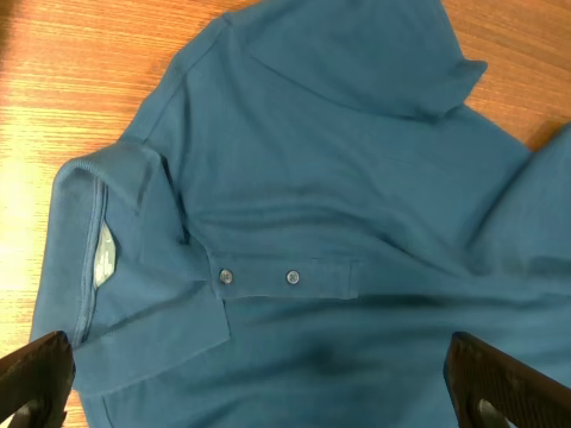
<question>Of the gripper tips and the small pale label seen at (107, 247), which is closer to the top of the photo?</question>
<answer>the small pale label seen at (107, 247)</answer>
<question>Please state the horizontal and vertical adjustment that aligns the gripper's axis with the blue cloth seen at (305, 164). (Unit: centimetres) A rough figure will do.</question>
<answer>right: 4 centimetres, then down: 4 centimetres</answer>
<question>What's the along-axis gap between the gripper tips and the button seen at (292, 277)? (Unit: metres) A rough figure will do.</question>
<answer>0.21 metres</answer>
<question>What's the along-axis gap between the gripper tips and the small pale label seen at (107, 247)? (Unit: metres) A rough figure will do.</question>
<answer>0.19 metres</answer>
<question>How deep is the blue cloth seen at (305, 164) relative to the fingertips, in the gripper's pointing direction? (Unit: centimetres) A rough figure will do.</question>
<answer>26 centimetres</answer>
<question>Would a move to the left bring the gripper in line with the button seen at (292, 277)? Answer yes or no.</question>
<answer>no</answer>
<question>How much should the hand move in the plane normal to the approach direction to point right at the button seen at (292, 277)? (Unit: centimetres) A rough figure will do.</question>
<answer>right: 3 centimetres, then down: 13 centimetres</answer>
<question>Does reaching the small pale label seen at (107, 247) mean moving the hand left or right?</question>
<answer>left</answer>
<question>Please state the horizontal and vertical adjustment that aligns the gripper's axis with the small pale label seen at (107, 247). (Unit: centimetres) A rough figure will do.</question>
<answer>left: 12 centimetres, then down: 8 centimetres</answer>
